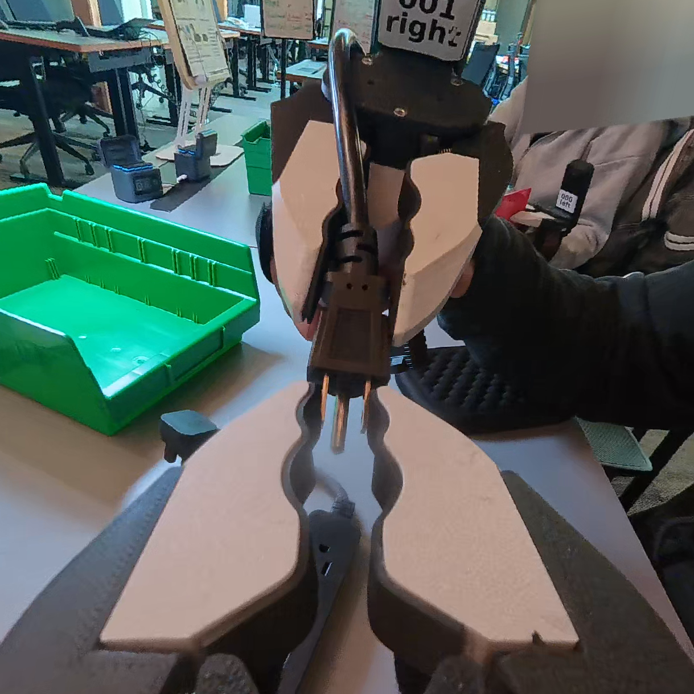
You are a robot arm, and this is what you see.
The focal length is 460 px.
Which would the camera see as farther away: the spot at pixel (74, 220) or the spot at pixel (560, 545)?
spot at pixel (74, 220)
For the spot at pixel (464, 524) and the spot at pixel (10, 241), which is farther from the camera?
spot at pixel (10, 241)
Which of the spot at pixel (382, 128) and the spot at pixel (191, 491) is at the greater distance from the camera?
spot at pixel (382, 128)
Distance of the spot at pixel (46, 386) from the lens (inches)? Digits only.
14.3
